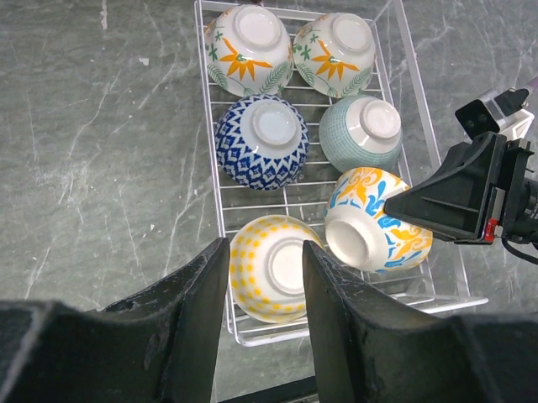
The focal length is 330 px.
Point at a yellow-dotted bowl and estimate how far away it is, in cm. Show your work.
Pixel: (266, 260)
Opposite edges: (258, 319), (283, 216)
Size in pixels = √((283 - 258)² + (319 - 216)²) = 106 px
True size ≈ 11.2 cm
Depth = focal length × true size / size in pixels = 330 × 11.2 / 106 = 34.9 cm
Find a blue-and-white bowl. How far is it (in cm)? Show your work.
Pixel: (262, 132)
Opposite edges: (258, 95), (265, 190)
Size in pixels = √((265 - 258)² + (190 - 95)²) = 95 px
True size ≈ 10.5 cm
Depth = focal length × true size / size in pixels = 330 × 10.5 / 95 = 36.5 cm
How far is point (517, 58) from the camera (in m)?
0.62
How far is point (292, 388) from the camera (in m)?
0.40
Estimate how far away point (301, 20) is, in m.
0.51
